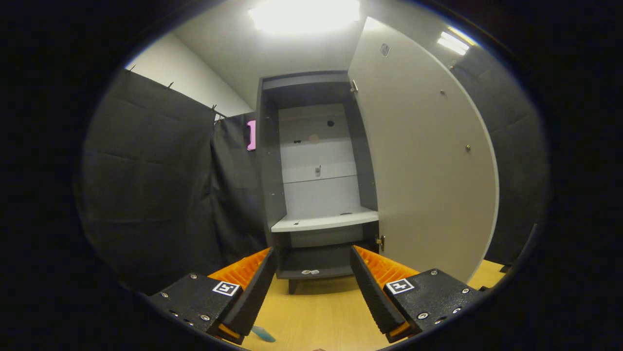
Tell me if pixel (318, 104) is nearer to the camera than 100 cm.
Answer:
Yes
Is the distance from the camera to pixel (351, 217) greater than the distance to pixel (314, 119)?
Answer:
No
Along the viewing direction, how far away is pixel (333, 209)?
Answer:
69.7 cm
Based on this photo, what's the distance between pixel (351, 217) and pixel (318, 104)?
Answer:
66.7 cm
